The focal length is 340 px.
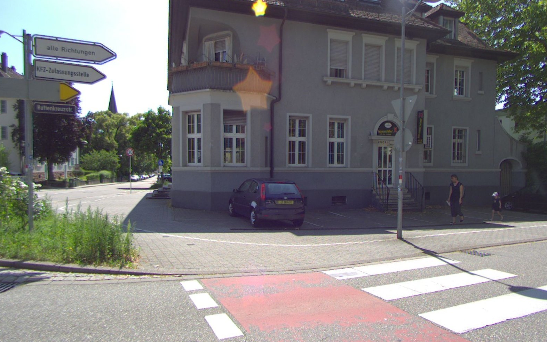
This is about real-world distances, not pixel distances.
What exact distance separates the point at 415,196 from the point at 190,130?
11.7 m

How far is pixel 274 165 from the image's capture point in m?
15.2

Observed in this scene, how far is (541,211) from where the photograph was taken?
17668 millimetres

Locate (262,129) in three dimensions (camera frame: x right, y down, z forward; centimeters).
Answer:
(-47, -170, 1463)

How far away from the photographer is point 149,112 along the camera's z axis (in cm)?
3915

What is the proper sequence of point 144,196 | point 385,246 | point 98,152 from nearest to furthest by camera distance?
point 385,246
point 144,196
point 98,152

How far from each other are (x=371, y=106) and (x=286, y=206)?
875 cm

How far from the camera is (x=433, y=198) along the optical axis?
19.9 metres

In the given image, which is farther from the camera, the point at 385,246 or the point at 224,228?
the point at 224,228

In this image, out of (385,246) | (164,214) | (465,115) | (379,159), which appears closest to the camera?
(385,246)

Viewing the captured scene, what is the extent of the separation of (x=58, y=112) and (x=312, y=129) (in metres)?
37.2

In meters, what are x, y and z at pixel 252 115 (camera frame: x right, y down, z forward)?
(-0.88, -2.19, 14.08)

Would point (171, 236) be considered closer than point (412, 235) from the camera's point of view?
Yes

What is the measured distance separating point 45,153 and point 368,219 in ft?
141

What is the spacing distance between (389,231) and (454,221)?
413cm

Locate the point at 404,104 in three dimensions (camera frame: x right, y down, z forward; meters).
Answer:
(3.37, -1.65, 8.96)

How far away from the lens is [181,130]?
565 inches

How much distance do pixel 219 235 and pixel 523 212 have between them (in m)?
16.0

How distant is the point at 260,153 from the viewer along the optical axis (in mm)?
14395

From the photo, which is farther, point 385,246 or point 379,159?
point 379,159

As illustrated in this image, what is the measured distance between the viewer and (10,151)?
39.7 m

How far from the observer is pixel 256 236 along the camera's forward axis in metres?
8.36

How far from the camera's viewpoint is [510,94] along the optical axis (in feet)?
74.7
